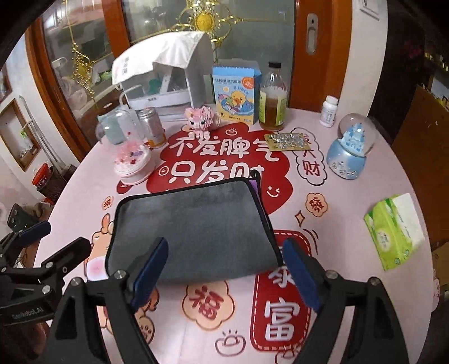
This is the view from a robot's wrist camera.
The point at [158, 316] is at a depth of 0.21 m.
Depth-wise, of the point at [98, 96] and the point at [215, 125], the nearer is the point at [215, 125].
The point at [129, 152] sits 0.34 m from the camera.
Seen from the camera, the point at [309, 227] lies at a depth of 0.28 m.
